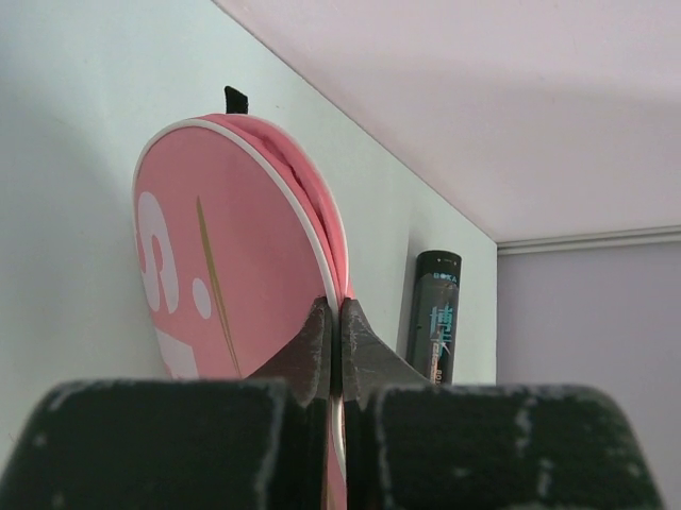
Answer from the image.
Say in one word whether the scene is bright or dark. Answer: Bright
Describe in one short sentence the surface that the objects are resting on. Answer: The objects are on a plain, pale, smooth surface.
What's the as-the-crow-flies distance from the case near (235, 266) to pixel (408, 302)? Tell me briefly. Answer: Close to 47.7 centimetres.
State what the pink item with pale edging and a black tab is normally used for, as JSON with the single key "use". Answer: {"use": "holding and carrying small items"}
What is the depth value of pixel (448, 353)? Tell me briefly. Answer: Roughly 58.6 centimetres.
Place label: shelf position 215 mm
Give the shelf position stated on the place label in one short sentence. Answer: The shelf position is 215 mm.
